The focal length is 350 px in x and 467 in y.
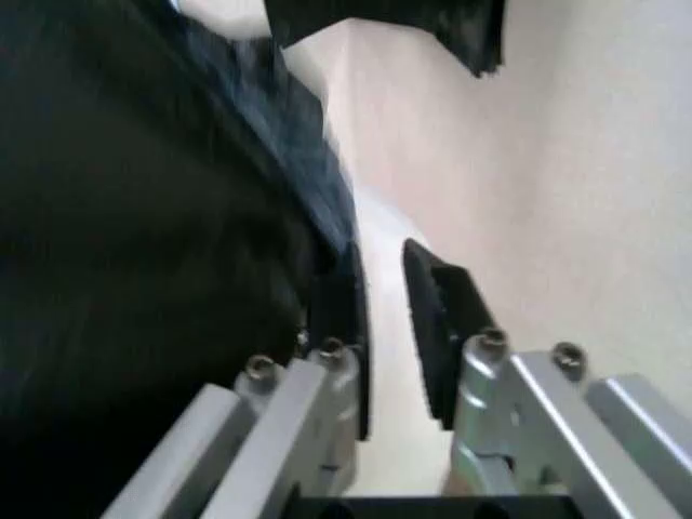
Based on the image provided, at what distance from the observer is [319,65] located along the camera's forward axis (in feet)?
1.521

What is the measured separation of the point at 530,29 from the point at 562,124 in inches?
2.47

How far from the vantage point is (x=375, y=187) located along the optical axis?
47.4 centimetres

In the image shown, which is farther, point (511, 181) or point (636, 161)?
point (511, 181)

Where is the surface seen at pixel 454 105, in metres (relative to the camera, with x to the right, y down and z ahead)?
(0.111, -0.115, 0.345)

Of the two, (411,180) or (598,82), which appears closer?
(598,82)

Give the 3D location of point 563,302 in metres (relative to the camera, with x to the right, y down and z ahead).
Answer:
(0.215, 0.030, 0.338)

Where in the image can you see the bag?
[141, 249]

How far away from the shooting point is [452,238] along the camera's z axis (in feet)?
1.346

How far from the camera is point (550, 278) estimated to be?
338 mm

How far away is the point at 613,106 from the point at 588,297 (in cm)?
13.1

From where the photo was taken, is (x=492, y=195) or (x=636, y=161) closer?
(x=636, y=161)

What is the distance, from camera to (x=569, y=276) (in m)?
0.324

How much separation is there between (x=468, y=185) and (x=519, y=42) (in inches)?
4.44

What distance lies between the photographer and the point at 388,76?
1.277ft

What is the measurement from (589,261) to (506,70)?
145mm

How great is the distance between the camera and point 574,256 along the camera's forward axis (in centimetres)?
31.4

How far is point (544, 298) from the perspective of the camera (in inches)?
13.87
